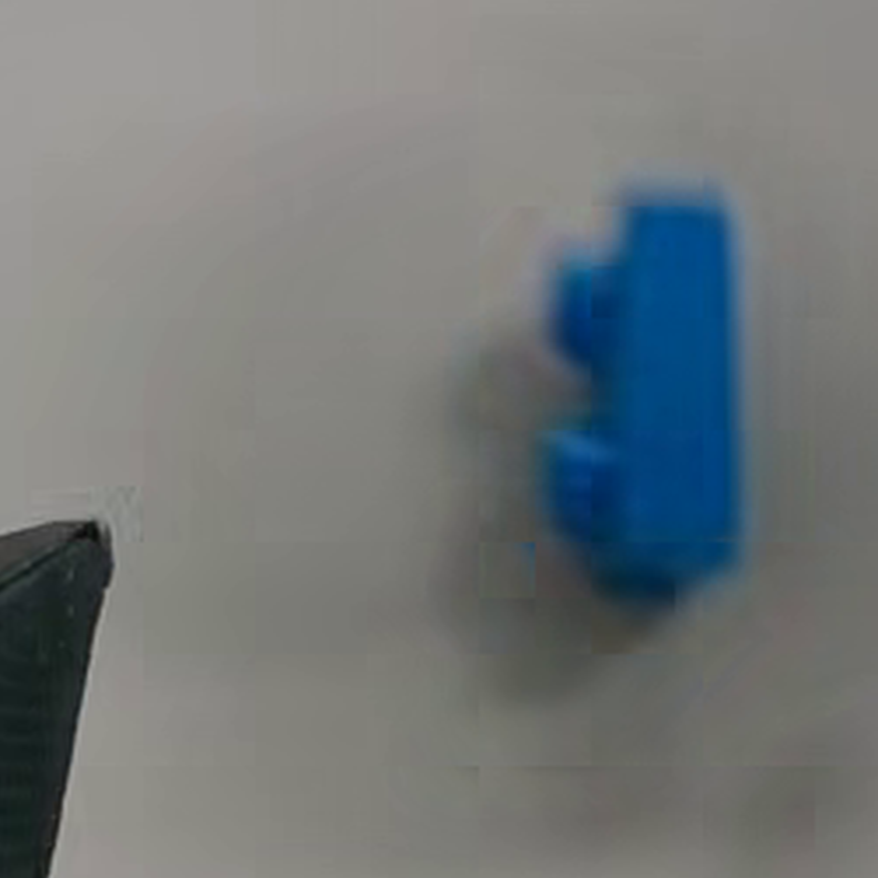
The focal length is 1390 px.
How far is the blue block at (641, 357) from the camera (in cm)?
12.6
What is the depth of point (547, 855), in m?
0.12
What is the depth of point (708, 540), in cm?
11.7
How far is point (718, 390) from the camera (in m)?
0.12
